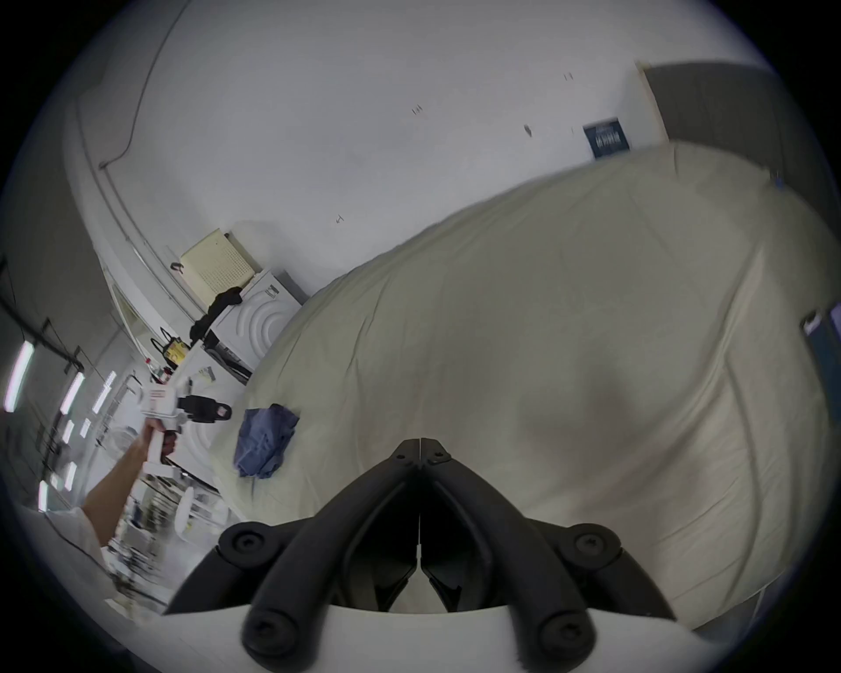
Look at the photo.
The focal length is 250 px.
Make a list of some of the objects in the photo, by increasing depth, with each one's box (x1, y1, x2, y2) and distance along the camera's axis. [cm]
blue cloth: [234, 404, 299, 478], 43.7 cm
black cloth: [189, 287, 242, 347], 111.8 cm
white washing machine: [210, 271, 300, 372], 116.9 cm
beige box: [180, 229, 255, 309], 119.0 cm

